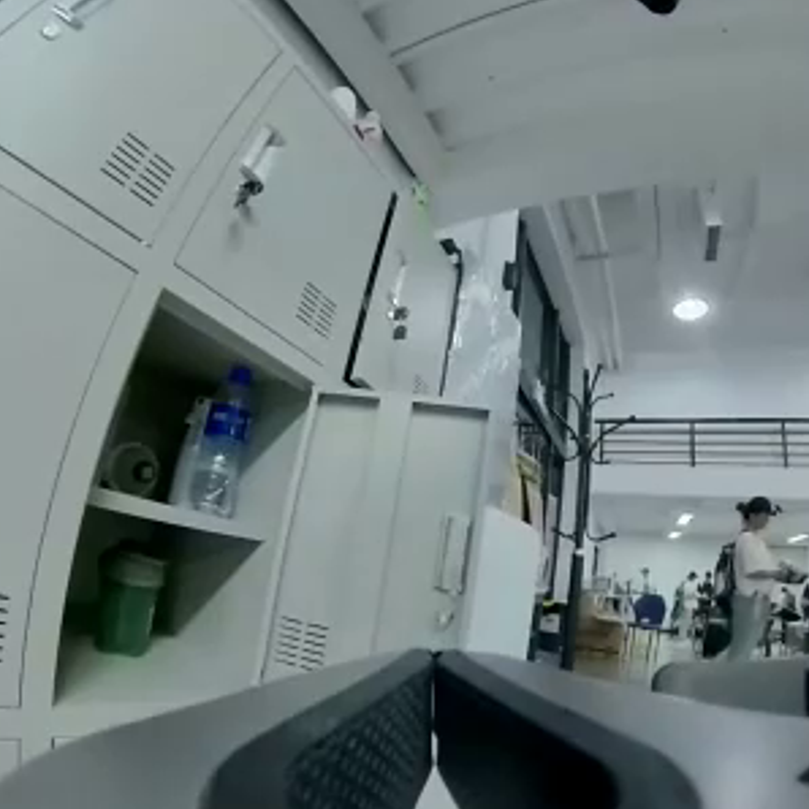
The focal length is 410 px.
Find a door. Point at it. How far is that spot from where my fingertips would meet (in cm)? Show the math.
Where the fingertips would meet: pixel (446, 642), depth ≈ 11.0 cm
Door: pixel (419, 538), depth ≈ 49.6 cm
Forward = object depth − fingertip depth = 49.6 − 11.0 = 38.6 cm
Right of the fingertips ≈ -0.7 cm
Down from the fingertips ≈ 5.1 cm
Total distance = √(forward² + right² + down²) = √(38.6² + (-0.7)² + 5.1²) = 38.9 cm
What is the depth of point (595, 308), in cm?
553.3
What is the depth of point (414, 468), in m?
0.521
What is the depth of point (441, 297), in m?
0.872
